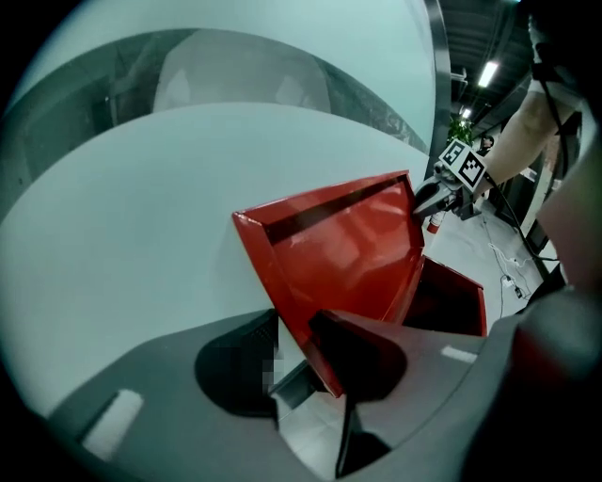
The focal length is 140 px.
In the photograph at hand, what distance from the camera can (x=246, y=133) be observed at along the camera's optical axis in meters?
0.07

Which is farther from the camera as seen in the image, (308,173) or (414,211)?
(414,211)

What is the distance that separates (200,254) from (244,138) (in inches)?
2.78

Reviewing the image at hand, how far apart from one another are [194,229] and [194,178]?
27 millimetres

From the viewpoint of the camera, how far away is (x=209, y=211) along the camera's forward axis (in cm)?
6.8

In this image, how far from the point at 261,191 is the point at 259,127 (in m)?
0.04

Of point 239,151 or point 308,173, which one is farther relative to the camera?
point 308,173

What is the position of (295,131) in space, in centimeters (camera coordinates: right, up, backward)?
(-0.4, 7.5, -8.3)

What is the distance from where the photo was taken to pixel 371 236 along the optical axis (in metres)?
0.15

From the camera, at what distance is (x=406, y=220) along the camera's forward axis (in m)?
0.25

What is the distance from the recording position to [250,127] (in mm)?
65

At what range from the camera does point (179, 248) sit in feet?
0.21

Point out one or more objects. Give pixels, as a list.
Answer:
- ceiling strip light [488,72]

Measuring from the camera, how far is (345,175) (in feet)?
0.47

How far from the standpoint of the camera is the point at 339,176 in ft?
0.44

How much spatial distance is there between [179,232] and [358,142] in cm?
18.2

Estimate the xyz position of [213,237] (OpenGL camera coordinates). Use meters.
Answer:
(-0.052, 0.001, -0.076)

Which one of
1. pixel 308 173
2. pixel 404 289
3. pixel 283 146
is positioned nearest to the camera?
pixel 283 146
